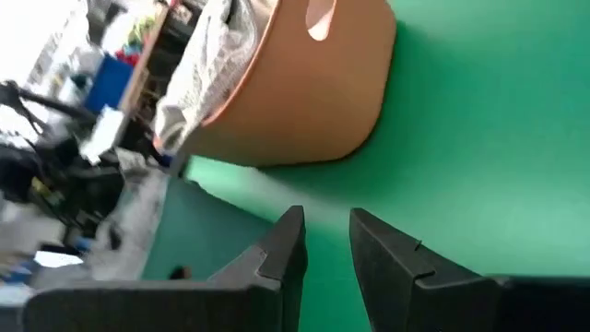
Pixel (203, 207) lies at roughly 25cm from the camera.
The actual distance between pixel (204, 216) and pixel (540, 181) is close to 22cm.
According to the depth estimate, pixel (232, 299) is 4cm from the camera.
